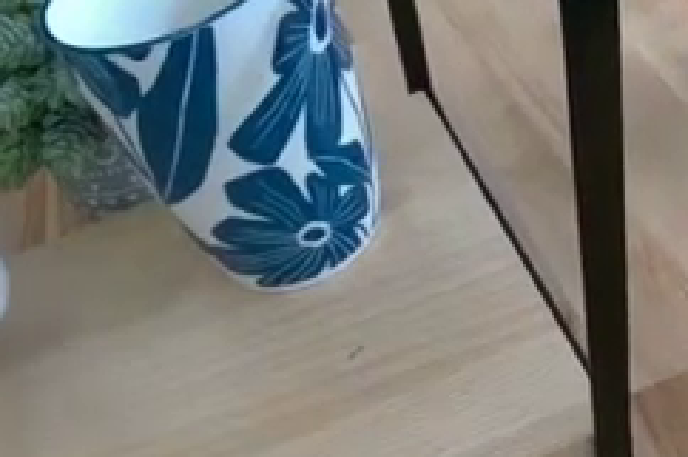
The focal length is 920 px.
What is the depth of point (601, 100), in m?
0.18
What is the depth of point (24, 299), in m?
0.37
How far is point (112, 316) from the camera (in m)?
0.35
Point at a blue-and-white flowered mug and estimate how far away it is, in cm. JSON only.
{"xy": [194, 29], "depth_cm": 24.3}
